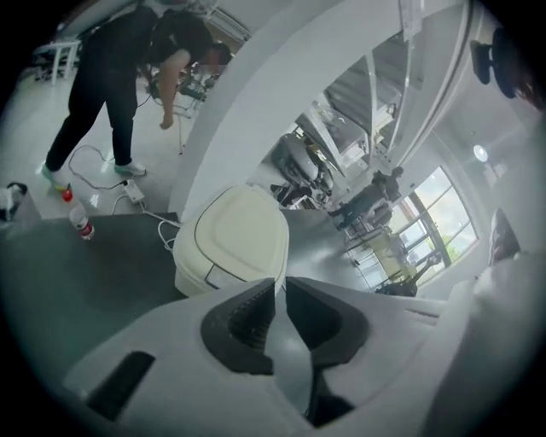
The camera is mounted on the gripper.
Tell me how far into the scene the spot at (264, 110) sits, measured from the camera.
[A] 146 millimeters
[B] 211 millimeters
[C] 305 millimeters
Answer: [C]
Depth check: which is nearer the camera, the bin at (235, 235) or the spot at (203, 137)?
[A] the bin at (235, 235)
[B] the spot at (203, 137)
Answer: [A]
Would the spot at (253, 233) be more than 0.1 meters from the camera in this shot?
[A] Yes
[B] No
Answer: [A]
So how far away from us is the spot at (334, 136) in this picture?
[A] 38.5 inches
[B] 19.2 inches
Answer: [A]
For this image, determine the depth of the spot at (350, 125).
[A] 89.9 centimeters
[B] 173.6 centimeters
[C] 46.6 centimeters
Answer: [A]
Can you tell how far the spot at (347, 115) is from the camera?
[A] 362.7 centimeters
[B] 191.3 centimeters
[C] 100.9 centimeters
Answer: [C]
